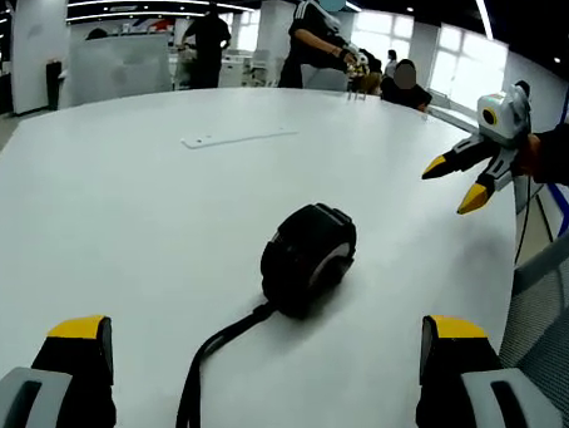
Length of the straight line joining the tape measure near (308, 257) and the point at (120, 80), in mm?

1043 mm

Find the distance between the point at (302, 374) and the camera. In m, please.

0.18 m

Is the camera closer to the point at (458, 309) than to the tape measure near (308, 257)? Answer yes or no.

no

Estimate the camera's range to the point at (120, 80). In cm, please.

79 cm

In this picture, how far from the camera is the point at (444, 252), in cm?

33 cm

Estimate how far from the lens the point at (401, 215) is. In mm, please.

404 mm

